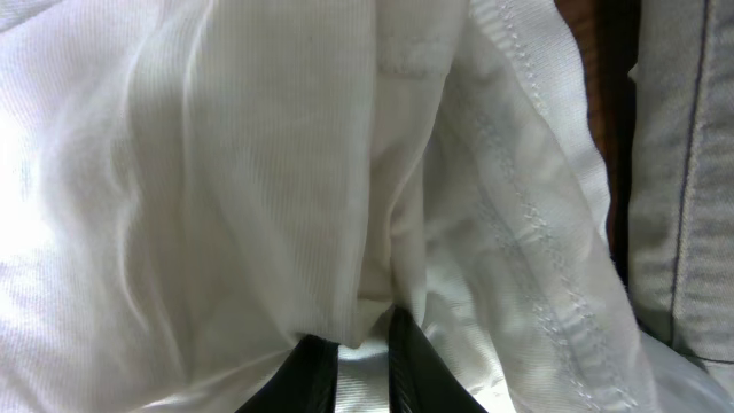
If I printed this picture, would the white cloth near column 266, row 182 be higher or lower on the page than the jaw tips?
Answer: higher
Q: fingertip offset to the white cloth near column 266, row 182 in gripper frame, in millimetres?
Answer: left 20 millimetres, then up 43 millimetres, then forward 1 millimetre
